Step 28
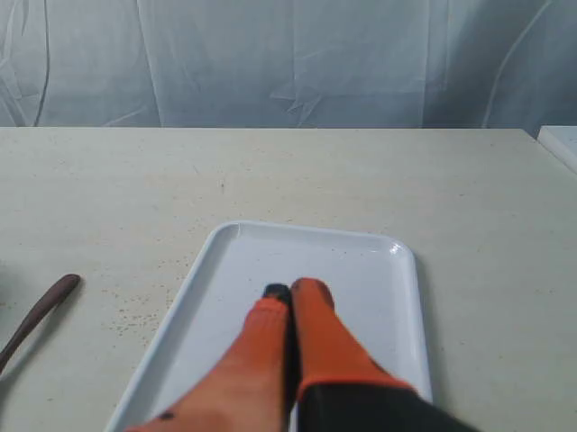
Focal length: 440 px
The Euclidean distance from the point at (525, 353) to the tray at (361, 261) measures 14.6 cm.
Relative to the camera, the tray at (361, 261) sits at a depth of 41.5 cm.
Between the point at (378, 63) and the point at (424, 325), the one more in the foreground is the point at (424, 325).
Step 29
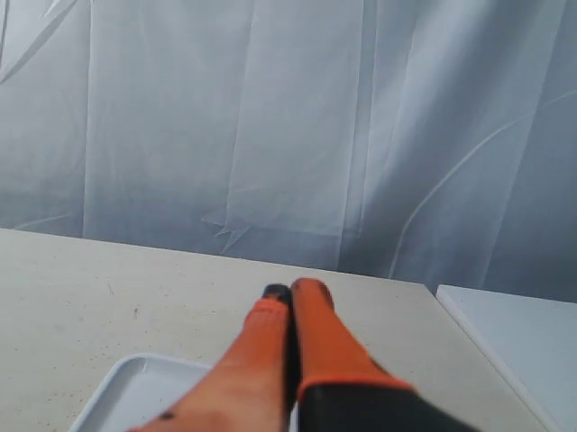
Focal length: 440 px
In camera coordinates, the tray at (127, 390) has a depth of 40.5 cm.
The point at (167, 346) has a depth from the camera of 47.4 cm.
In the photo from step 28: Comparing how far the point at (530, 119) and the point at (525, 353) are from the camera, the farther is the point at (530, 119).
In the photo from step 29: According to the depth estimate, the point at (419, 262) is 85.4 cm from the camera.
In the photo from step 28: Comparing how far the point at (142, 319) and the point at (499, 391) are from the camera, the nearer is the point at (499, 391).
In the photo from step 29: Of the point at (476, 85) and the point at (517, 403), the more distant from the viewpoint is the point at (476, 85).
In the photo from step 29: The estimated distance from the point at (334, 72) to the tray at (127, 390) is 54.6 cm.
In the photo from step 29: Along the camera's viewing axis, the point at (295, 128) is 75.5 cm out.
